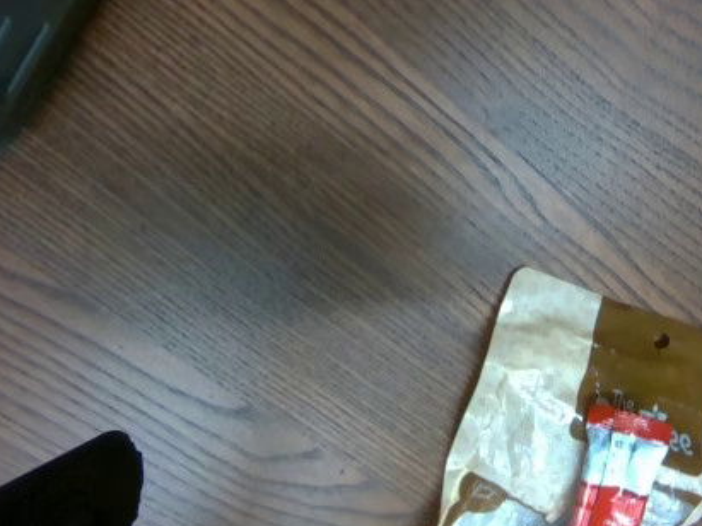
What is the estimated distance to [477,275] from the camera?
9.42 inches

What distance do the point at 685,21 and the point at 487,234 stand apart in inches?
4.63

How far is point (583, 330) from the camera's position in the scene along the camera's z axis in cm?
23.7

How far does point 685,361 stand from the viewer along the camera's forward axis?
0.779 feet

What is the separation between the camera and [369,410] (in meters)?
0.259

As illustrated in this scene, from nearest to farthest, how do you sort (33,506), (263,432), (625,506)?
1. (33,506)
2. (625,506)
3. (263,432)

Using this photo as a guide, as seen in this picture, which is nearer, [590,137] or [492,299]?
[590,137]

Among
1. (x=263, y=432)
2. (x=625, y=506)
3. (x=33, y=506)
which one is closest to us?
(x=33, y=506)

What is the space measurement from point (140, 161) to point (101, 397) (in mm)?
109

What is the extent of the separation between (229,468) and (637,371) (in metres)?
0.196

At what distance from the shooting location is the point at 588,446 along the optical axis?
0.738ft

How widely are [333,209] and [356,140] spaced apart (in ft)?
0.097

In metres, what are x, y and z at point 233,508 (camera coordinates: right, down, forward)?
(-0.056, 0.119, 0.277)

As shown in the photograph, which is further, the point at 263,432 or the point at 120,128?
the point at 263,432

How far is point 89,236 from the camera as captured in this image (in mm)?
245

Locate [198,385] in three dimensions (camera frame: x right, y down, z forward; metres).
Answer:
(-0.067, 0.055, 0.261)

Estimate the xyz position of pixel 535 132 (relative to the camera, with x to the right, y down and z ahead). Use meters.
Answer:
(0.077, -0.054, 0.222)

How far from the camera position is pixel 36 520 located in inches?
2.98

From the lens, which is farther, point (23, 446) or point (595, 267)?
point (23, 446)

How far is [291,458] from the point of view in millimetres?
269

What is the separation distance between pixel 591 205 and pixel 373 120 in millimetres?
100

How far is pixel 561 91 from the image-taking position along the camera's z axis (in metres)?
0.218

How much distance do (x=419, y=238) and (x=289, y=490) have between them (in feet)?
0.457
